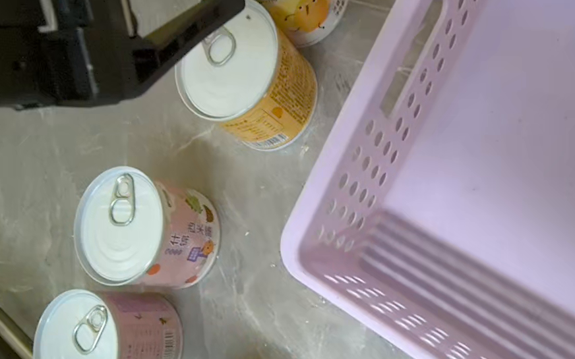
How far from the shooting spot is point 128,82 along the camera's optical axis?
161mm

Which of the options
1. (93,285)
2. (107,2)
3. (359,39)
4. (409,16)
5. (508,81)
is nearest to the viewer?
(107,2)

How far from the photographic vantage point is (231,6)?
20.9cm

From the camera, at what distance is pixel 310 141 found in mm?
334

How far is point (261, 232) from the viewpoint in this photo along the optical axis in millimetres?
335

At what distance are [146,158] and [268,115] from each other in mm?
141

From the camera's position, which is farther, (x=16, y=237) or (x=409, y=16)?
(x=16, y=237)

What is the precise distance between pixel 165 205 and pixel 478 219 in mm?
203

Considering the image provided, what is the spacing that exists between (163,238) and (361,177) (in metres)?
0.135

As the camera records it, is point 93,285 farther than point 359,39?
Yes

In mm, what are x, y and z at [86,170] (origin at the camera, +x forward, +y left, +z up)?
(420, 172, 3)

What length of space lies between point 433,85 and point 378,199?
0.075 metres

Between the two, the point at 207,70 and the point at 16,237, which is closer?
the point at 207,70

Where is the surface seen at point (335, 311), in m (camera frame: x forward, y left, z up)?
(0.296, -0.034, -0.086)

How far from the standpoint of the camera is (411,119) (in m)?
0.281

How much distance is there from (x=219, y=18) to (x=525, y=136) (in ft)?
0.627

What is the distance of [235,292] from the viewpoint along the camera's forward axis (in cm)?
33.2

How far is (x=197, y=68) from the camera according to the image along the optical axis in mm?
318

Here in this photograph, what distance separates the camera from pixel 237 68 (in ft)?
0.993

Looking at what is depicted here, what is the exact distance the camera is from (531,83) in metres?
0.276

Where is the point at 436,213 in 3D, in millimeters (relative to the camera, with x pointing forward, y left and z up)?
(281, -99, -21)

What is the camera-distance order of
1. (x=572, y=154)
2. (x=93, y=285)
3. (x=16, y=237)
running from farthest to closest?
1. (x=16, y=237)
2. (x=93, y=285)
3. (x=572, y=154)

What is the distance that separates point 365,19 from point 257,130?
0.365ft
